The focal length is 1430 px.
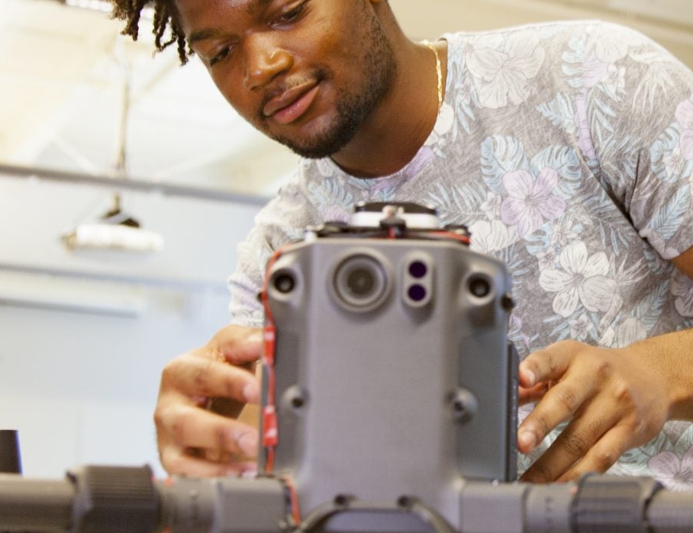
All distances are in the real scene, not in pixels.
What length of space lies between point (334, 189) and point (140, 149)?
8464 millimetres

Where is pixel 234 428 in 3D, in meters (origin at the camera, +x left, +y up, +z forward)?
(0.06, -0.09, 0.82)

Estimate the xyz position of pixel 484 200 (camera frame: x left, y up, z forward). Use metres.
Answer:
(-0.11, 0.05, 1.17)

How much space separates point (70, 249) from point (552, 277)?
232 inches

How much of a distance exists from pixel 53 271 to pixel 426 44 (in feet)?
28.3

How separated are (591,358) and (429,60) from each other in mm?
507

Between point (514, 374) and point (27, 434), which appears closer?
point (514, 374)

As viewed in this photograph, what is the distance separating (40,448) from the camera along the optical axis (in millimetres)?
9820

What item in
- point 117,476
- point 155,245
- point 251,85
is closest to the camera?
point 117,476

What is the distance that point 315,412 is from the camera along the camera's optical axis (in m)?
0.63

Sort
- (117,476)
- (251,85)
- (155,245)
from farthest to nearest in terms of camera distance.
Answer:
(155,245) > (251,85) > (117,476)

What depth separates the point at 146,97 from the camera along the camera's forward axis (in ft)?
27.7

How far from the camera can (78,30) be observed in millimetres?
7560

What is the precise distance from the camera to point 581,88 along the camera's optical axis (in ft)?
3.71

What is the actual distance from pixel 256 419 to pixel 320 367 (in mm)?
317

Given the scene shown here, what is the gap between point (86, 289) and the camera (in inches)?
403

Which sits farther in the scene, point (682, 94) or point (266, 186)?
point (266, 186)

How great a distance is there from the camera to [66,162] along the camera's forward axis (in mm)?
9865

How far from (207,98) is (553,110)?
7.37m

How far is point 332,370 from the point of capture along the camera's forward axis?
0.63 m

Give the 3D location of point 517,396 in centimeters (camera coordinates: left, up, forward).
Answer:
(-8, -6, 70)

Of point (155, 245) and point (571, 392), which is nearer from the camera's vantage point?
point (571, 392)

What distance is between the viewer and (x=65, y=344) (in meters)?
10.3
